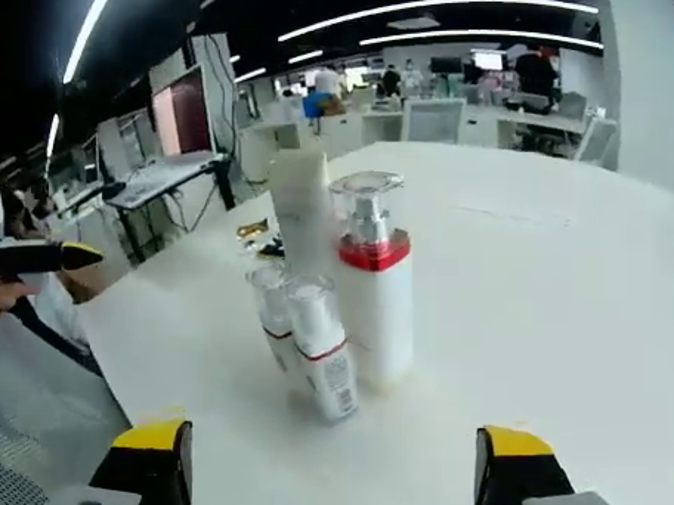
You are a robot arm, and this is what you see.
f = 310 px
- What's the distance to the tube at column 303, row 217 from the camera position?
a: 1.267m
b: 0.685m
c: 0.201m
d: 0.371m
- c
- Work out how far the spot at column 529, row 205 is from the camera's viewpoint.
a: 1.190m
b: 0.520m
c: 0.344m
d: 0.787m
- b
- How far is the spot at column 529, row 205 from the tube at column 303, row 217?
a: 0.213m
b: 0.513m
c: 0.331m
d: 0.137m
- b
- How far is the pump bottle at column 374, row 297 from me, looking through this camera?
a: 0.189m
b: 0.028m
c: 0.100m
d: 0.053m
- a
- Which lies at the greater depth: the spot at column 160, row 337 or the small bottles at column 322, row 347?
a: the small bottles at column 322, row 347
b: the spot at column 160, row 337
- b
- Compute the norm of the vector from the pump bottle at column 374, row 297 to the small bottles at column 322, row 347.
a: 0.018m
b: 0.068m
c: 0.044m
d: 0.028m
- c
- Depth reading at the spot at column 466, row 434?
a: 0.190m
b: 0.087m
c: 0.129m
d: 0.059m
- a
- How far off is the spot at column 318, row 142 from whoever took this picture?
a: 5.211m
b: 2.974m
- b
